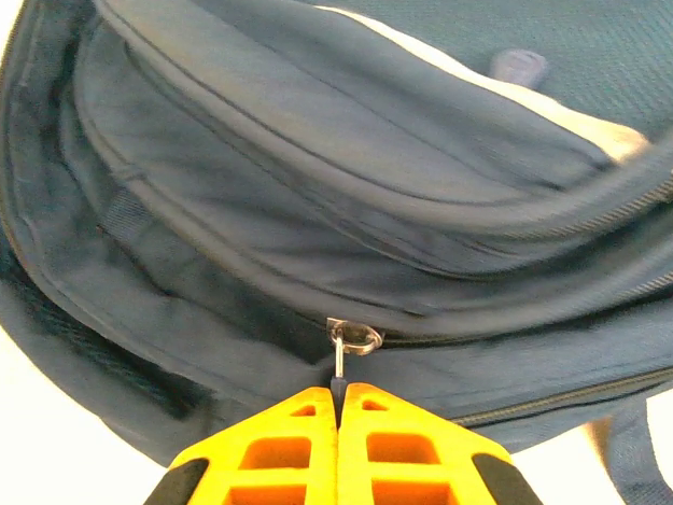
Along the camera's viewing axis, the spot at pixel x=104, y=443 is 0.183 meters out.
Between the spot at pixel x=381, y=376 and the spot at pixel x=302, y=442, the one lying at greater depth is the spot at pixel x=381, y=376.
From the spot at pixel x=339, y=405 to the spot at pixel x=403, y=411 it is 0.013 meters.
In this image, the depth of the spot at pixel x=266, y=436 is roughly 0.071 meters.
